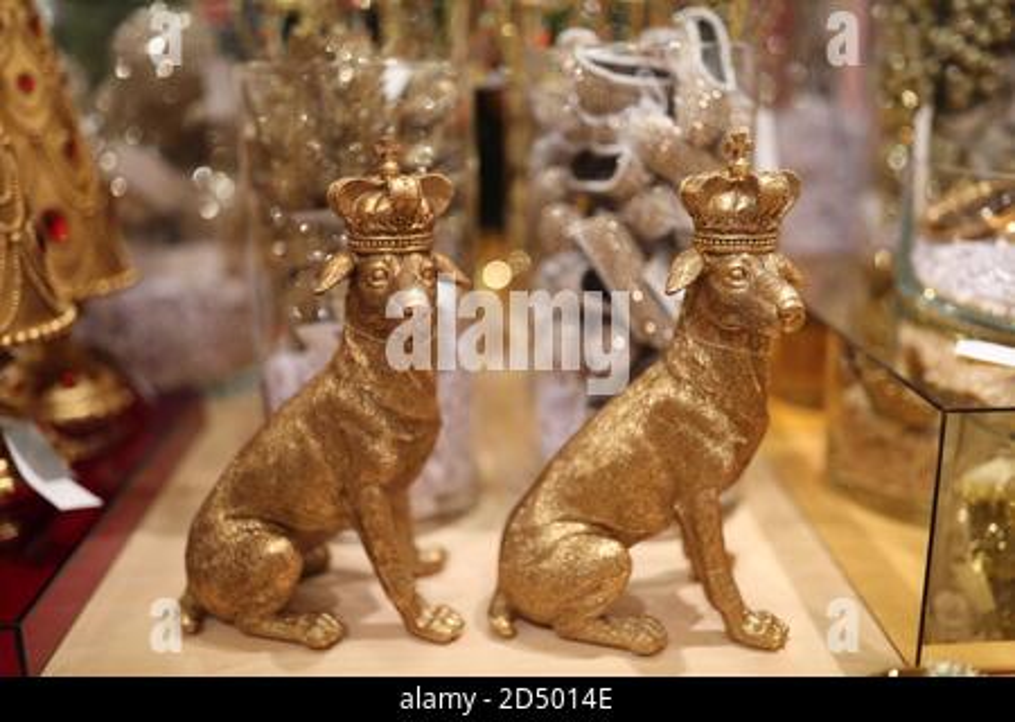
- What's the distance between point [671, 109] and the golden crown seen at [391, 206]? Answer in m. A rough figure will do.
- Roughly 0.15m.
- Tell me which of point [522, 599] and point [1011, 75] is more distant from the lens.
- Point [1011, 75] is further away.
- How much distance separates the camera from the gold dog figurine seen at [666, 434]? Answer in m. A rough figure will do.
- The camera is 0.60m from the gold dog figurine seen at [666, 434].
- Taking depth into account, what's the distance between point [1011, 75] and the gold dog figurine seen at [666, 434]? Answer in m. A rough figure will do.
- It's about 0.28m.
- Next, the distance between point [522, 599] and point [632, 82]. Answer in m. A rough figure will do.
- Looks like 0.22m.
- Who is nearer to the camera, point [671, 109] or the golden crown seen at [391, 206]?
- The golden crown seen at [391, 206] sits closer.
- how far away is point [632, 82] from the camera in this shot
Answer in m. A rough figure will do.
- Roughly 0.67m.
